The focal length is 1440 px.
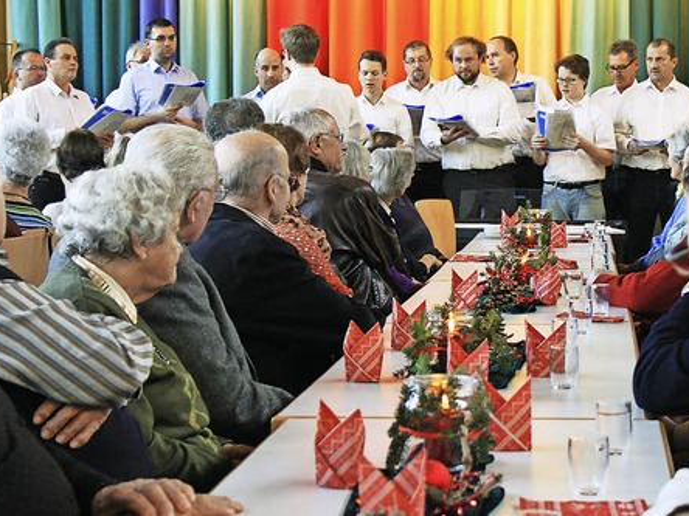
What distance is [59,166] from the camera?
685cm

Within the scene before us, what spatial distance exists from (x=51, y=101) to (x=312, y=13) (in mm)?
2614

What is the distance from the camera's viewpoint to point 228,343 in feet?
11.9

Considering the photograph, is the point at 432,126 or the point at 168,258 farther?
the point at 432,126

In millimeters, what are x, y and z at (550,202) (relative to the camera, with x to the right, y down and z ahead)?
(1374, -374, 9563)

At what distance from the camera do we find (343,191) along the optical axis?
19.3 feet

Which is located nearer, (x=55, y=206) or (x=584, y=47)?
(x=55, y=206)

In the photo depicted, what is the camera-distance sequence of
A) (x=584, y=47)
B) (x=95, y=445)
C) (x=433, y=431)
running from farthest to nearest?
(x=584, y=47) → (x=95, y=445) → (x=433, y=431)

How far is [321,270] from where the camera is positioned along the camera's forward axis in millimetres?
4917

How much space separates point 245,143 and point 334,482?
211 cm

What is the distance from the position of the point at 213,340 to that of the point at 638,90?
7.28 metres

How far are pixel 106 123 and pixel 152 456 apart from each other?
568 centimetres

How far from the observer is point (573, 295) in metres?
4.62

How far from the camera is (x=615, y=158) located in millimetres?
10198

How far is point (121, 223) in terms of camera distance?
2957 mm

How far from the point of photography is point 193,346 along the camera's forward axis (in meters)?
3.42

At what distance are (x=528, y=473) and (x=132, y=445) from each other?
0.77 metres

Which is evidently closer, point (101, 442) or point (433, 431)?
point (433, 431)

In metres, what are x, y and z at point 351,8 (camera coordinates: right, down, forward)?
(0.06, -1.96, 11.30)

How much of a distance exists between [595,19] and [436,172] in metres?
1.86

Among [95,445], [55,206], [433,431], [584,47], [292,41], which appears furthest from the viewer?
[584,47]

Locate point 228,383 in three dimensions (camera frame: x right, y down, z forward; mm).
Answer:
(-280, 305, 3502)

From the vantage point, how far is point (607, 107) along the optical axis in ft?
33.5
